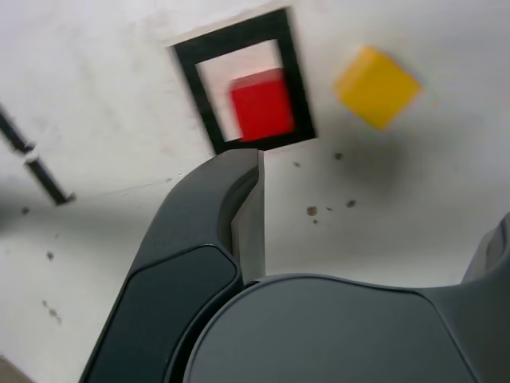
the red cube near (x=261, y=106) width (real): 4 cm
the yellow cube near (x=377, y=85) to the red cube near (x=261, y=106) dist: 9 cm
